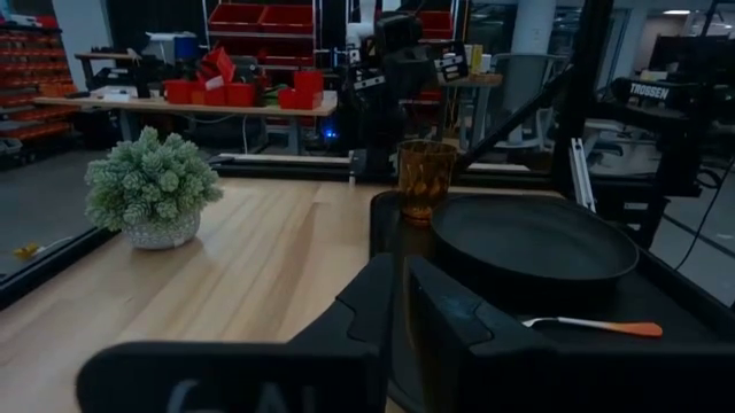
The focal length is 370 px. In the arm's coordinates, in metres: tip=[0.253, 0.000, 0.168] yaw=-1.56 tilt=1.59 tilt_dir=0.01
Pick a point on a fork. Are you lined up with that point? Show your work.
Fork: at (639, 328)
Going straight down, the gripper lands: below the picture
Error right in the picture ≈ 0.258 m
Error up in the picture ≈ 0.205 m
Picture right, in the arm's axes = (cos(yaw), sin(yaw)) = (cos(-1.56), sin(-1.56)) = (0.011, -1.000)
Picture up, in the arm's axes = (-sin(yaw), cos(yaw)) = (1.000, 0.011)
Move = error right × picture right + error up × picture up = 0.258 × (0.011, -1.000) + 0.205 × (1.000, 0.011) = (0.208, -0.256) m
New position = tip + move = (0.253, 0.000) + (0.208, -0.256) = (0.461, -0.256) m
Distance to move = √(0.208² + (-0.256)²) = 0.330 m
Lined up (within 0.02 m)? 0.330 ≥ 0.02, so no
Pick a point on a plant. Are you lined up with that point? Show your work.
Plant: at (152, 182)
Going straight down, the gripper lands: below the picture
Error right in the picture ≈ -0.254 m
Error up in the picture ≈ 0.304 m
Picture right, in the arm's axes = (cos(yaw), sin(yaw)) = (cos(-1.56), sin(-1.56)) = (0.011, -1.000)
Picture up, in the arm's axes = (-sin(yaw), cos(yaw)) = (1.000, 0.011)
Move = error right × picture right + error up × picture up = -0.254 × (0.011, -1.000) + 0.304 × (1.000, 0.011) = (0.301, 0.257) m
New position = tip + move = (0.253, 0.000) + (0.301, 0.257) = (0.554, 0.257) m
Distance to move = √(0.301² + 0.257²) = 0.396 m
Lined up (within 0.02 m)? 0.396 ≥ 0.02, so no
